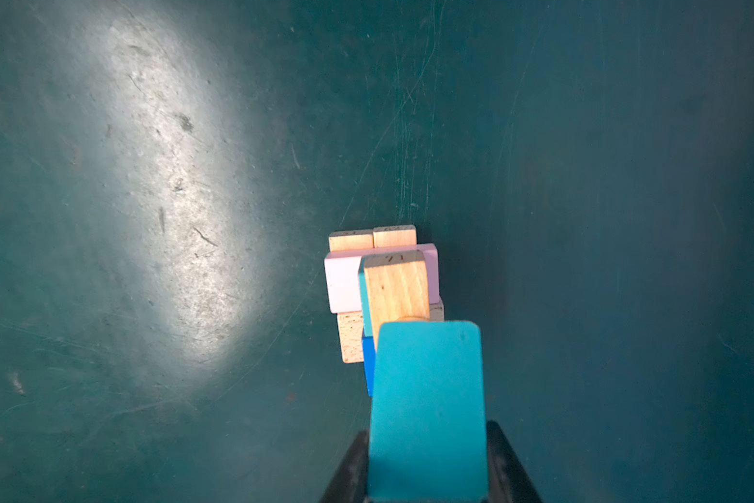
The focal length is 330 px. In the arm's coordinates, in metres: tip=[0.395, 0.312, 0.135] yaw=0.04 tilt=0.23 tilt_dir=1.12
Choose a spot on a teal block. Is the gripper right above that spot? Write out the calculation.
Teal block: pixel (429, 400)
Going straight down, the gripper lands at: (413, 445)
Offset right in the picture ~ 0.003 m
Offset up in the picture ~ 0.019 m
Picture right, in the arm's axes = (cos(yaw), sin(yaw)) = (cos(0.04), sin(0.04)) = (0.999, 0.040)
Picture up, in the arm's axes = (-sin(yaw), cos(yaw)) = (-0.040, 0.999)
Move = offset right * picture right + offset up * picture up = 0.003 * (0.999, 0.040) + 0.019 * (-0.040, 0.999) = (0.002, 0.019) m
Target = tip + move = (0.395, 0.312) + (0.002, 0.019) = (0.397, 0.331) m
Distance to move = sqrt(0.002**2 + 0.019**2) = 0.019 m
Lined up (within 0.02 m)? 0.019 < 0.02, so yes
